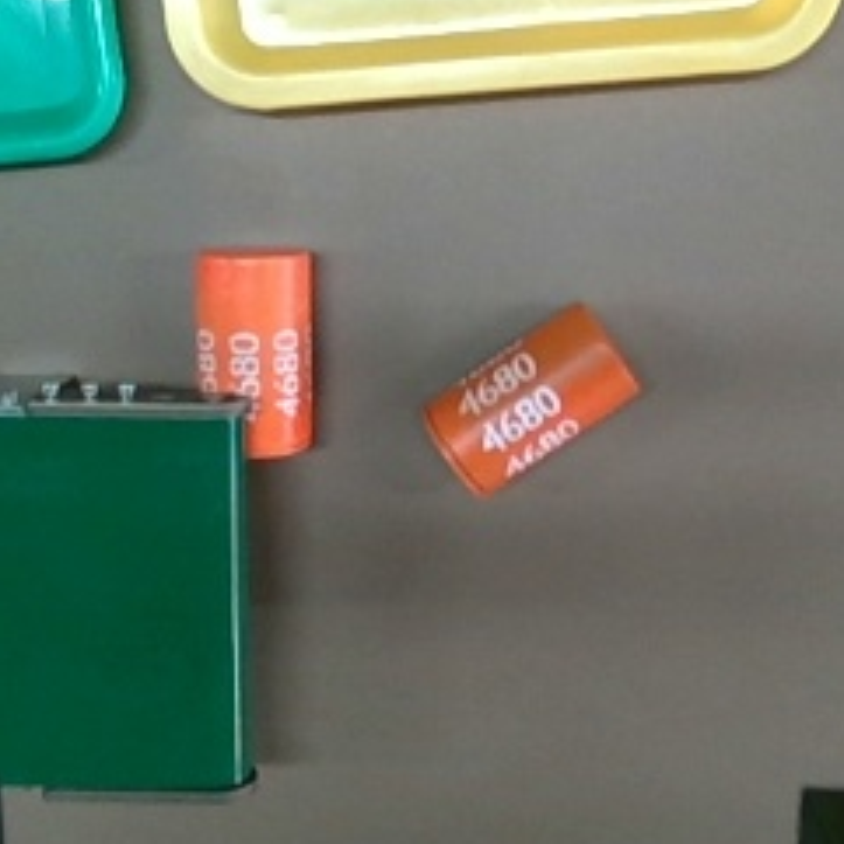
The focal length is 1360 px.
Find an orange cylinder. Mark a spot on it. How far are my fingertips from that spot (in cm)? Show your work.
Where the fingertips would meet: at (413, 821), depth ≈ 16.4 cm
Orange cylinder: at (558, 376), depth ≈ 54.4 cm
Forward = object depth - fingertip depth = 54.4 - 16.4 = 38.0 cm
Right of the fingertips ≈ 3.3 cm
Down from the fingertips ≈ -4.0 cm
Total distance = sqrt(forward^2 + right^2 + down^2) = sqrt(38.0^2 + 3.3^2 + (-4.0)^2) = 38.4 cm
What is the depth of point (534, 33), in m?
0.551
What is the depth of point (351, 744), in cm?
60.0
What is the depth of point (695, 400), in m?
0.576
